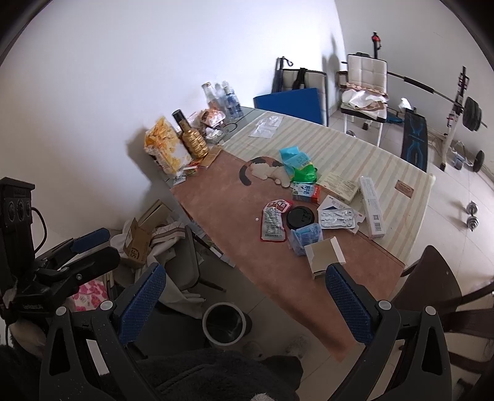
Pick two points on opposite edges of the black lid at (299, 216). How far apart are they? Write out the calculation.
Actual size ~ 8.6 cm
Edges: (286, 221), (312, 212)
Apparent size = sqrt((312 - 286)**2 + (221 - 212)**2) = 28 px
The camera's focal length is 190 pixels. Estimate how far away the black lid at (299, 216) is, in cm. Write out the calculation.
Depth = focal length * actual size / apparent size = 190 * 8.6 / 28 = 58.4 cm
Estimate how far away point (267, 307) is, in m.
1.110
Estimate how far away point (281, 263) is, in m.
0.522
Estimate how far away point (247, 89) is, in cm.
112.5
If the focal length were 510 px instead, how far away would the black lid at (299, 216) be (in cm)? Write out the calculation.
Depth = focal length * actual size / apparent size = 510 * 8.6 / 28 = 156.6 cm
